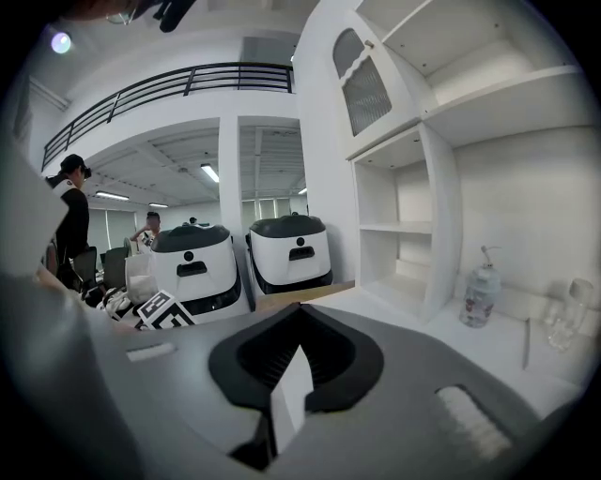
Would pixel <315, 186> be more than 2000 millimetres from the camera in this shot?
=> nope
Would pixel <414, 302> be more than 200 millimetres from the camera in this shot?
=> yep
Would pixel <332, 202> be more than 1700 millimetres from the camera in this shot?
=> nope
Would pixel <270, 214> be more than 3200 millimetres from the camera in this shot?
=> yep
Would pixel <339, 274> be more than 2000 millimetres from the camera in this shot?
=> nope
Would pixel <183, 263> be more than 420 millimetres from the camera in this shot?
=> yep
